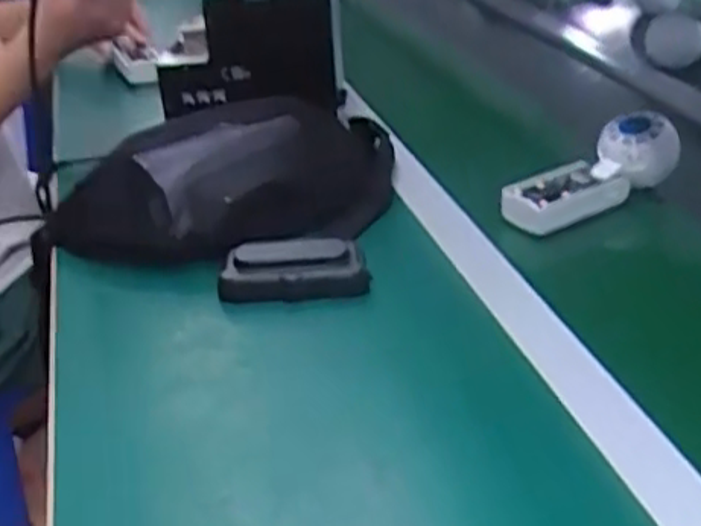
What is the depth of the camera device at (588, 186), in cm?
76.9
